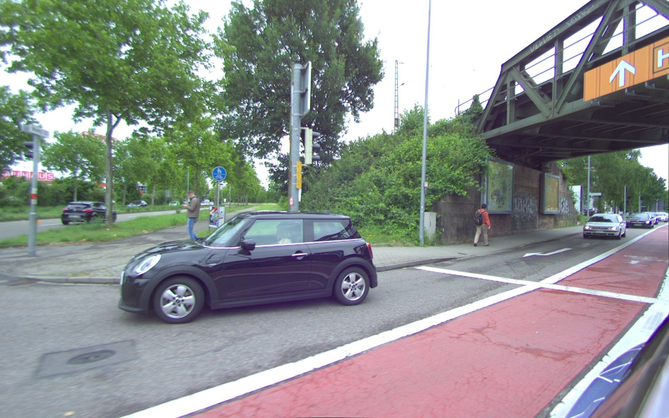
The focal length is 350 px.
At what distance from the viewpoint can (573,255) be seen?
11871 millimetres

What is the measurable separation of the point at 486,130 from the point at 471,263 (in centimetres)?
1225

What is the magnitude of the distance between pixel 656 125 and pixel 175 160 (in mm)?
34285

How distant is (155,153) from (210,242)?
77.2m

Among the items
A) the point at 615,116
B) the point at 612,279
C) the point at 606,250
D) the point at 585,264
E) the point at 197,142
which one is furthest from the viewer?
the point at 197,142

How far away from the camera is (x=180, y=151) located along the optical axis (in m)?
32.8

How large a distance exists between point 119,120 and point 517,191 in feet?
72.4

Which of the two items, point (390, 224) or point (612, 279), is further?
point (390, 224)

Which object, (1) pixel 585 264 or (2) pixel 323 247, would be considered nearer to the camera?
(2) pixel 323 247

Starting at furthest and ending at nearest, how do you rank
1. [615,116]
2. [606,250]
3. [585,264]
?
[615,116], [606,250], [585,264]

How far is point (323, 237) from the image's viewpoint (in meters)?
6.43

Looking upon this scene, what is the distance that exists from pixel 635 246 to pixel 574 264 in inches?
325

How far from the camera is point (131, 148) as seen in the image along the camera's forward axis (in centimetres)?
5996

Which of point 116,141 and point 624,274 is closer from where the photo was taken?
point 624,274

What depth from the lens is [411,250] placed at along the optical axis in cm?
1150

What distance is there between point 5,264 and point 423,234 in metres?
12.4

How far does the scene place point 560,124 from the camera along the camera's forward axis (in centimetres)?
1735

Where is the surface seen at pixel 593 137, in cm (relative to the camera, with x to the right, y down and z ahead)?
(1482, -366, 1948)

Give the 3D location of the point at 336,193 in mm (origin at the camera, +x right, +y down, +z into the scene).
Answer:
(299, -532, 17288)

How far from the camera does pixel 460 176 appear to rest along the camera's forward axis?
15347 millimetres

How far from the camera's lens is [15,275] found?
23.7ft

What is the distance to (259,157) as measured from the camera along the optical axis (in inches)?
849

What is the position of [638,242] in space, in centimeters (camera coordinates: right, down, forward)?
(1495, 175, 1678)
